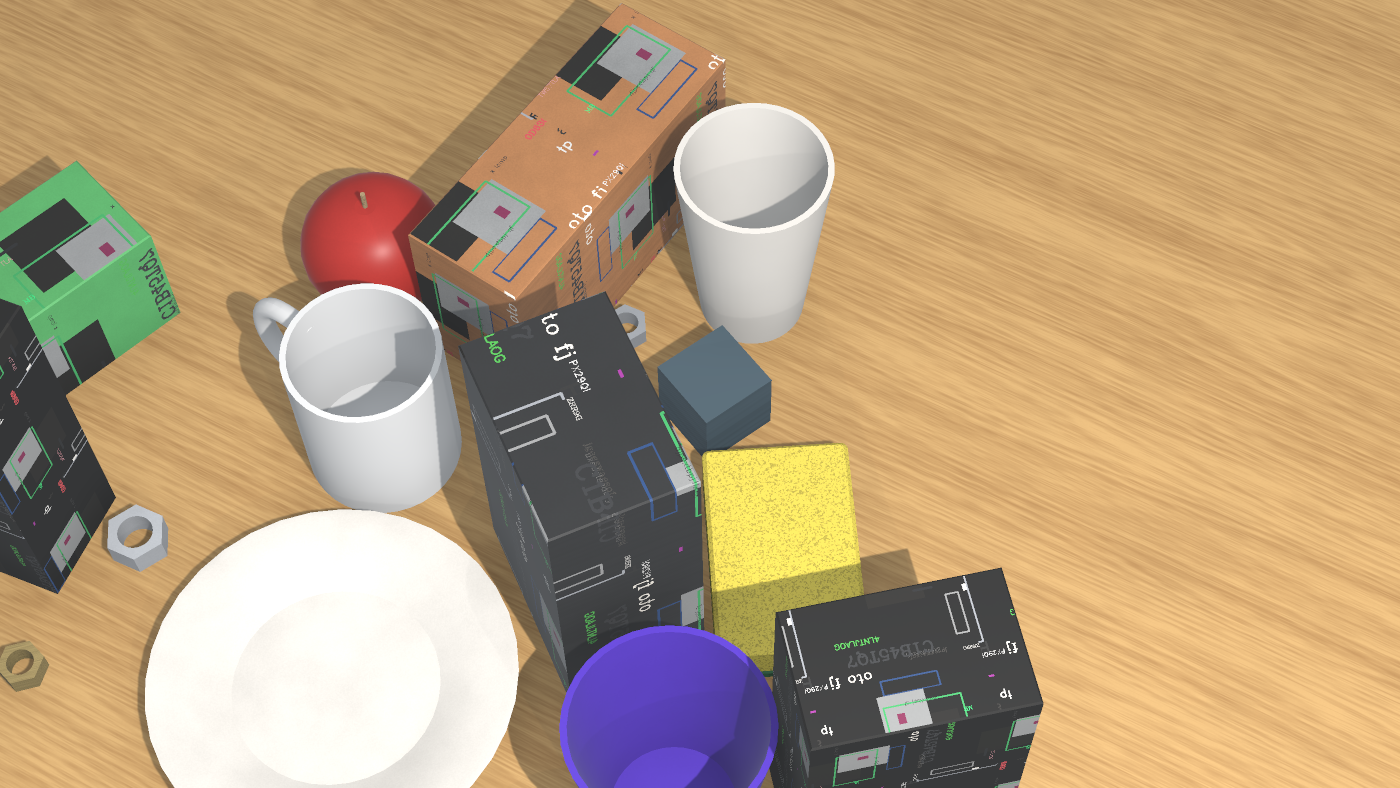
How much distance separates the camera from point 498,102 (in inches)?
48.79

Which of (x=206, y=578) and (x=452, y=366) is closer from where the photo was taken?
(x=206, y=578)

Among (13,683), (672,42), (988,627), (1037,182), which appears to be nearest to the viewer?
(988,627)

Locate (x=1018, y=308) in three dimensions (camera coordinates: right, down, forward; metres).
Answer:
(0.162, -0.043, 1.170)

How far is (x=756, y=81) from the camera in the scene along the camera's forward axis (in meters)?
1.245

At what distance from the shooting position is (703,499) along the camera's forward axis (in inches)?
43.95

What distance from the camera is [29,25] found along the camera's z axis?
4.166 ft

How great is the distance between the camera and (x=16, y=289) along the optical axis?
3.601 feet

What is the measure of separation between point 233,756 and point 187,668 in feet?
0.159

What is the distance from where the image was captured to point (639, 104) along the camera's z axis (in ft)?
3.658

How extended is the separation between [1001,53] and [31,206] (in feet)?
1.692

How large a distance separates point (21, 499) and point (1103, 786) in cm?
50.3

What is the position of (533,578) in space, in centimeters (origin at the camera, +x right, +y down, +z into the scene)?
(-7.4, 8.2, 101.7)

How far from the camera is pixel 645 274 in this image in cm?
118.2

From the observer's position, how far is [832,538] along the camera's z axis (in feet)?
3.520

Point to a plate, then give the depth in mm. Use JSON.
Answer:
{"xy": [333, 661], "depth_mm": 1071}

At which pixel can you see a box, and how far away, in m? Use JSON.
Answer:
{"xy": [570, 184], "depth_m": 1.091}

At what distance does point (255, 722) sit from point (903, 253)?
0.403 m

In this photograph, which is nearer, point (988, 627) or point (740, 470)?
point (988, 627)
